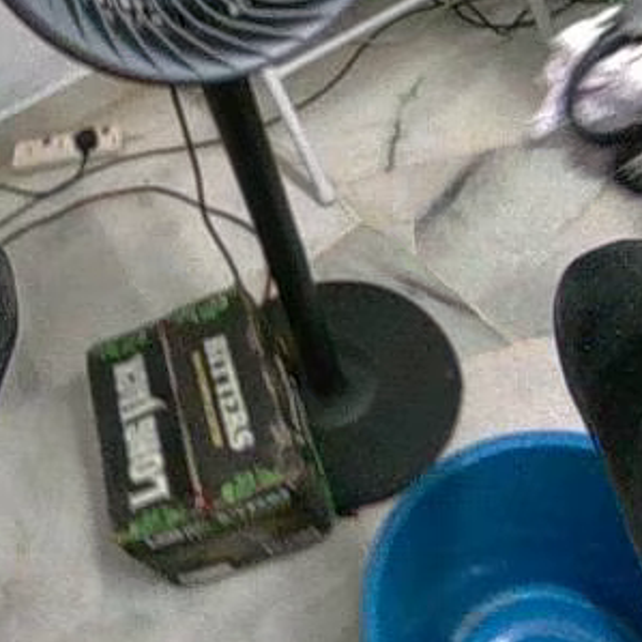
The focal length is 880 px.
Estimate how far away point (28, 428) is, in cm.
105.5
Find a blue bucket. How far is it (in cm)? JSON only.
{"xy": [518, 632], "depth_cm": 78.6}
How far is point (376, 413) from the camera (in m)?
0.941
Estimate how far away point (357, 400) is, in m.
0.954
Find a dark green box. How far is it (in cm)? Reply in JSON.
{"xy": [209, 458], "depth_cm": 81.9}
